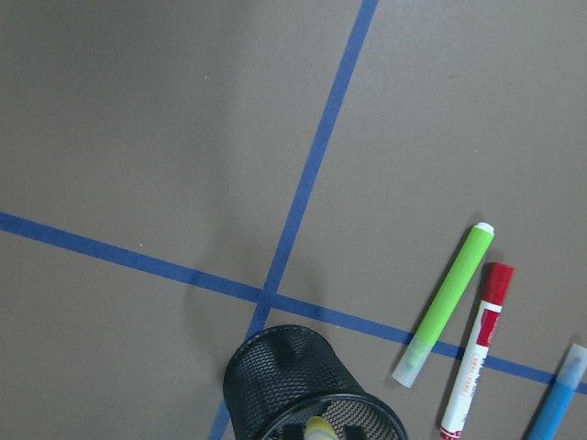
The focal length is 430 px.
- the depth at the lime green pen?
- About 12.2 in.
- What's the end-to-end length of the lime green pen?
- 5.3 in.
